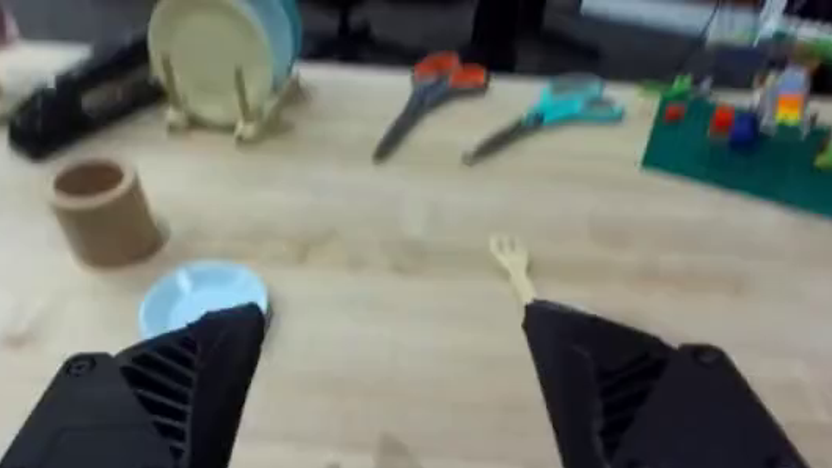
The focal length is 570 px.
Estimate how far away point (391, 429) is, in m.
0.325
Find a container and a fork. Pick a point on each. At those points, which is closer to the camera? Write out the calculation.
Container: at (105, 208), depth ≈ 36.8 cm
Fork: at (509, 266), depth ≈ 41.1 cm
Depths: 36.8 < 41.1
Closer to the camera: container
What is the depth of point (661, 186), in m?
0.496
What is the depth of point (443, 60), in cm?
61.2
